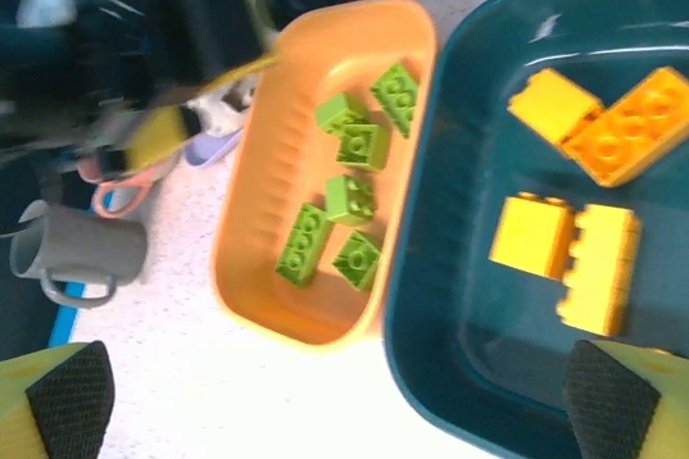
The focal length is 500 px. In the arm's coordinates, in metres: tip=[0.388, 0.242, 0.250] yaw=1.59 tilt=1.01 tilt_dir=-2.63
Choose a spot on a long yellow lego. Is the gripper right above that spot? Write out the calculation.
Long yellow lego: pixel (598, 281)
Going straight down, the gripper lands at: (601, 373)
Error right in the image ≈ 0.013 m
Error up in the image ≈ 0.043 m
Image right, in the arm's axes = (cos(yaw), sin(yaw)) = (cos(1.59), sin(1.59)) = (-0.019, 1.000)
Image up, in the arm's axes = (-sin(yaw), cos(yaw)) = (-1.000, -0.019)
Move = error right × image right + error up × image up = 0.013 × (-0.019, 1.000) + 0.043 × (-1.000, -0.019) = (-0.043, 0.012) m
Target = tip + move = (0.388, 0.242) + (-0.043, 0.012) = (0.345, 0.254) m
Distance to move = √((-0.043)² + 0.012²) = 0.045 m
Lined up (within 0.02 m)? 0.045 ≥ 0.02, so no
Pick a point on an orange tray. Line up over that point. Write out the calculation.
Orange tray: pixel (335, 50)
Going straight down, the gripper lands at: (601, 373)
Error right in the image ≈ -0.152 m
Error up in the image ≈ 0.258 m
Image right, in the arm's axes = (cos(yaw), sin(yaw)) = (cos(1.59), sin(1.59)) = (-0.019, 1.000)
Image up, in the arm's axes = (-sin(yaw), cos(yaw)) = (-1.000, -0.019)
Move = error right × image right + error up × image up = -0.152 × (-0.019, 1.000) + 0.258 × (-1.000, -0.019) = (-0.255, -0.157) m
Target = tip + move = (0.388, 0.242) + (-0.255, -0.157) = (0.133, 0.085) m
Distance to move = √((-0.255)² + (-0.157)²) = 0.299 m
Already lined up (within 0.02 m)? 0.299 ≥ 0.02, so no
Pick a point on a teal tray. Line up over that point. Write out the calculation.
Teal tray: pixel (477, 342)
Going straight down, the gripper lands at: (601, 373)
Error right in the image ≈ -0.067 m
Error up in the image ≈ 0.018 m
Image right, in the arm's axes = (cos(yaw), sin(yaw)) = (cos(1.59), sin(1.59)) = (-0.019, 1.000)
Image up, in the arm's axes = (-sin(yaw), cos(yaw)) = (-1.000, -0.019)
Move = error right × image right + error up × image up = -0.067 × (-0.019, 1.000) + 0.018 × (-1.000, -0.019) = (-0.017, -0.067) m
Target = tip + move = (0.388, 0.242) + (-0.017, -0.067) = (0.371, 0.175) m
Distance to move = √((-0.017)² + (-0.067)²) = 0.069 m
Already lined up (within 0.02 m)? 0.069 ≥ 0.02, so no
